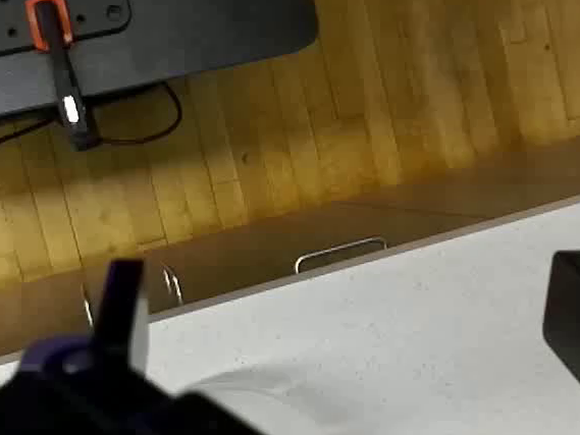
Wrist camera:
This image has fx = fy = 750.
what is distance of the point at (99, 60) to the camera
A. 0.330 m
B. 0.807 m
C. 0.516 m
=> C.
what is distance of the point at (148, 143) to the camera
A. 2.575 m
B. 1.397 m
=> B.
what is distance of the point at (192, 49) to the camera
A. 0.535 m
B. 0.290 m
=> A.
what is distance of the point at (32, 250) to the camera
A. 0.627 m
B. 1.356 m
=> B.
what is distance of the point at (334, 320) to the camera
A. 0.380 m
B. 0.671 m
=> B.
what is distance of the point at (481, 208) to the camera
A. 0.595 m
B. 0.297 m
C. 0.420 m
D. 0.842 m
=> D.
